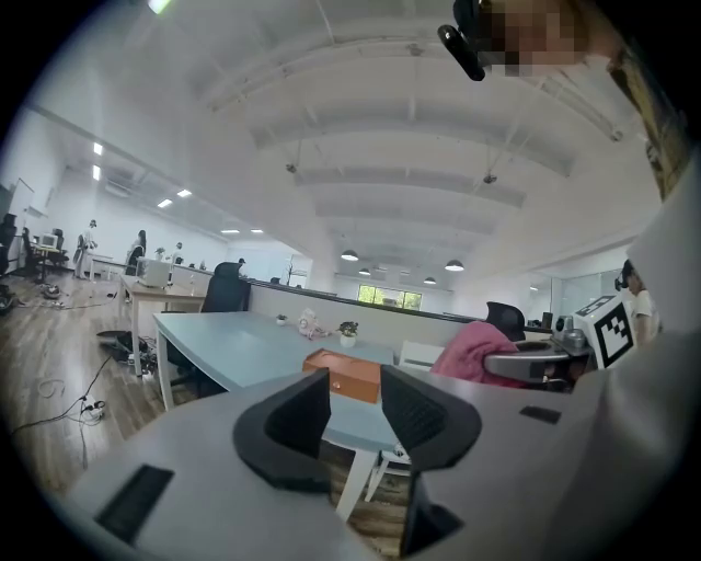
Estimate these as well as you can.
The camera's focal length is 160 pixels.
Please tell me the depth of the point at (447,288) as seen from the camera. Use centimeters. 530 cm
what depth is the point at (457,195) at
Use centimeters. 300 cm
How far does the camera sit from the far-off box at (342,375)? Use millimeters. 441 mm
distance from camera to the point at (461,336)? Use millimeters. 195 mm
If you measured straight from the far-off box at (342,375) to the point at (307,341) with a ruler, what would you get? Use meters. 0.50 m
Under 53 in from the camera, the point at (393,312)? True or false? True
